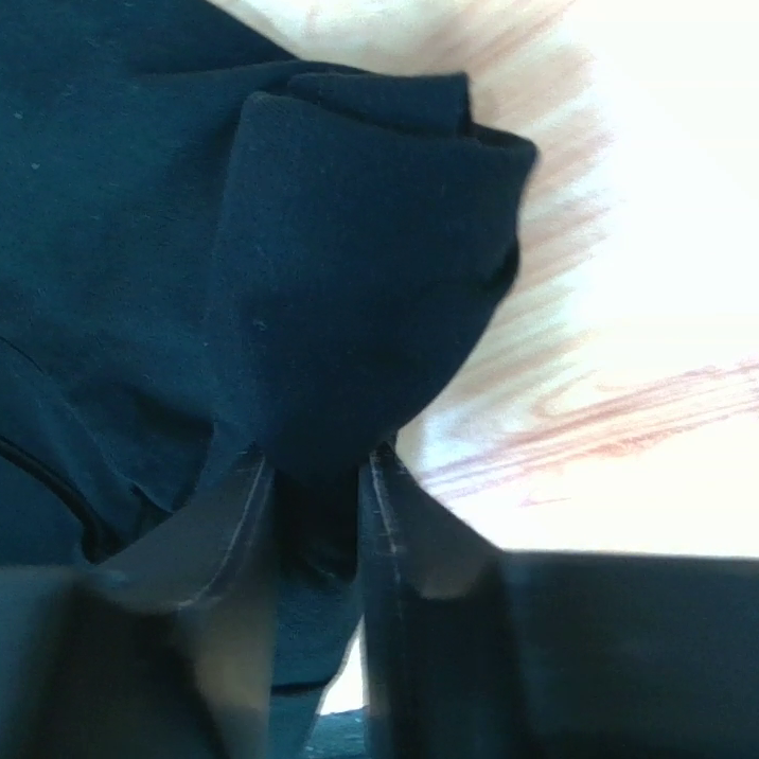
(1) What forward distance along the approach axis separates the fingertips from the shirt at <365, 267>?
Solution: 0.4 in
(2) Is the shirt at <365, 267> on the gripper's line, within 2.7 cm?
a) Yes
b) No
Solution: b
